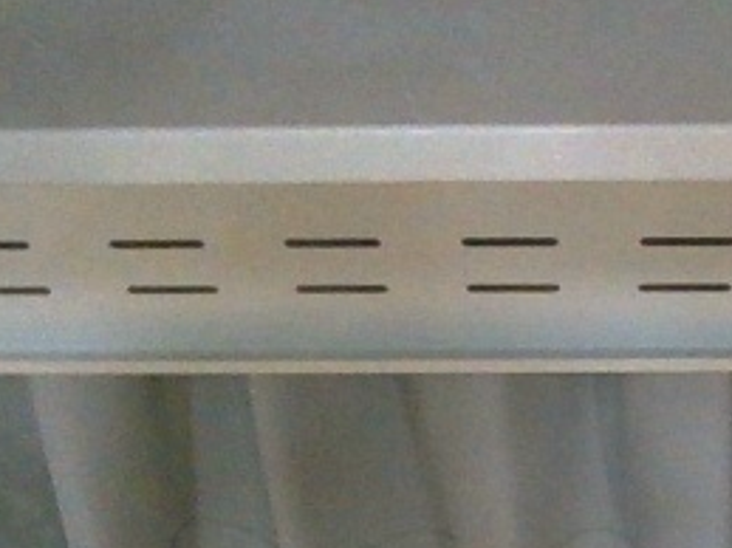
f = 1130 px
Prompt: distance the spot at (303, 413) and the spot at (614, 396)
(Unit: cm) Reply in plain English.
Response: The 3D distance between the spot at (303, 413) and the spot at (614, 396) comes to 19.9 centimetres.

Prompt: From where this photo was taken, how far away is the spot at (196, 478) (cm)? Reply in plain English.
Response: The range from the camera to the spot at (196, 478) is 80.5 centimetres.

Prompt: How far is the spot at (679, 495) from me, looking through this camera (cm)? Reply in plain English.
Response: From the look of it, the spot at (679, 495) is 70.5 centimetres from the camera.

